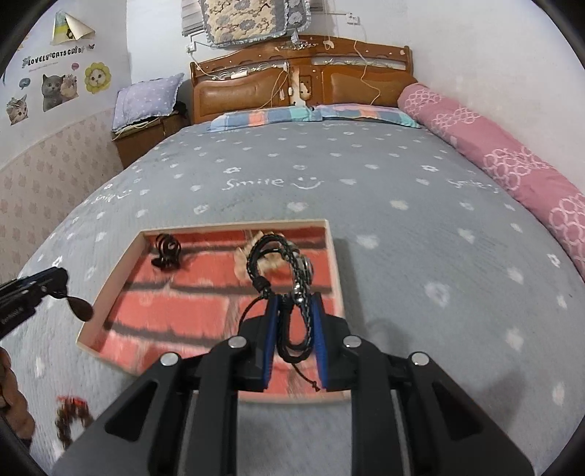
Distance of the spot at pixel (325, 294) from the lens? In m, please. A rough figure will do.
0.26
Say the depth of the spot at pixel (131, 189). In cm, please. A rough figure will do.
61
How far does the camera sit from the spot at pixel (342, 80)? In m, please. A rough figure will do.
1.31
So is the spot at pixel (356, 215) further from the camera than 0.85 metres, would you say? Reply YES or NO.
NO
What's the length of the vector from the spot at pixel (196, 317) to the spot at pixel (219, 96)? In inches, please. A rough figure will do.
68
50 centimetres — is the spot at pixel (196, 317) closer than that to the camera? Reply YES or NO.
YES
